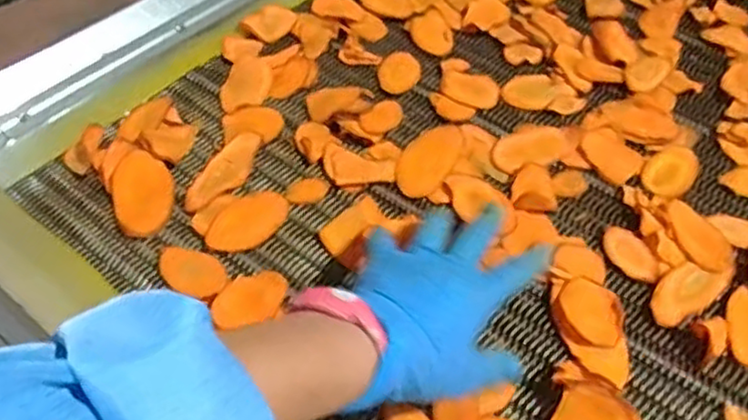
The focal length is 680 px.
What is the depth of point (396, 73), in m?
0.612
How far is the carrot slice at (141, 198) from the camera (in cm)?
51.9
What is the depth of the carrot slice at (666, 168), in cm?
54.3
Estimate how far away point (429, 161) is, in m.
0.552
